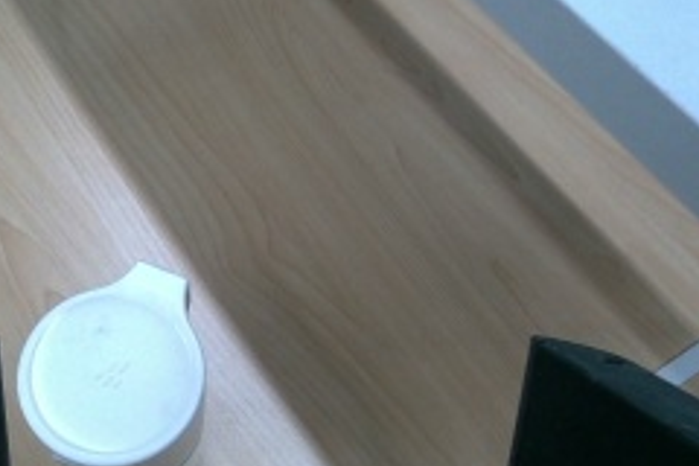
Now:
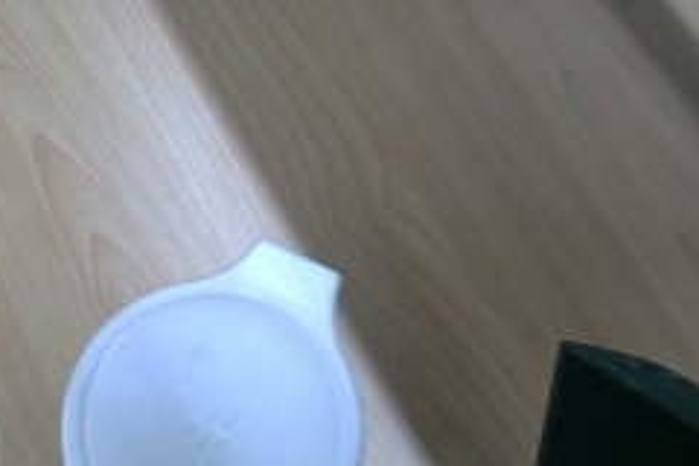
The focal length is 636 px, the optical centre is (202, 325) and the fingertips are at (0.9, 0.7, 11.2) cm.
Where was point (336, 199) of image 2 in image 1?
[231, 252]
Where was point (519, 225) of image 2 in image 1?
[371, 262]
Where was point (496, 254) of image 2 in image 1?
[355, 284]
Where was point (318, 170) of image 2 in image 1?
[217, 231]
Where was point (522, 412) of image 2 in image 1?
[384, 400]
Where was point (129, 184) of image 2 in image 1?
[72, 251]
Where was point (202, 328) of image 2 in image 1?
[104, 316]
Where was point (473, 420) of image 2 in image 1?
[346, 409]
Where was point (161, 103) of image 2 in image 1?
[94, 190]
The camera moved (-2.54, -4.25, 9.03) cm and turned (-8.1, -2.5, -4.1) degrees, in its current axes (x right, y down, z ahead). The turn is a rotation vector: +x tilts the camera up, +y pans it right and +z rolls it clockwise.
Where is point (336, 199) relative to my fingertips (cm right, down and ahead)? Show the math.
In image 1: (231, 252)
Lens distortion: small
Corrected for the turn = (231, 252) rotated by (8.1, 2.5, 4.1) degrees = (269, 162)
Parallax in x = 269 - 336 = -67 px
Pixels from centre = 269 - 202 = 67 px
Depth = (focal length × move right - pixels from centre × move ahead) / parallax = (636 × (-2.54) - 67 × 9.03) / (-67) = (-1615.44 - 605.01) / (-67) = -2220.45 / (-67) = 33.1 cm
Right of the camera = (x - centre x) × depth / focal length = (336 - 202) × 33.1 / 636 = 7.0 cm
Down from the camera = (y - centre y) × depth / focal length = (199 - 325) × 33.1 / 636 = -6.6 cm
From the fingertips = (right, down, depth) - fingertips = (7.0, -6.6, 33.1) - (0.9, 0.7, 11.2) = (6.1, -7.3, 21.9) cm
Between the fingers? no
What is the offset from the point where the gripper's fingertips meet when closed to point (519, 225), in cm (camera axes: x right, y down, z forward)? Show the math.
In image 1: (371, 262)
Lens distortion: small
Corrected for the turn = (371, 262) rotated by (8.1, 2.5, 4.1) degrees = (413, 182)
Parallax in x = 413 - 519 = -106 px
Pixels from centre = 413 - 202 = 211 px
Depth = (focal length × move right - pixels from centre × move ahead) / parallax = (636 × (-2.54) - 211 × 9.03) / (-106) = (-1615.44 - 1905.33) / (-106) = -3520.77 / (-106) = 33.2 cm
Right of the camera = (x - centre x) × depth / focal length = (519 - 202) × 33.2 / 636 = 16.5 cm
Down from the camera = (y - centre y) × depth / focal length = (225 - 325) × 33.2 / 636 = -5.2 cm
From the fingertips = (right, down, depth) - fingertips = (16.5, -5.2, 33.2) - (0.9, 0.7, 11.2) = (15.6, -5.9, 22.0) cm
Between the fingers? no
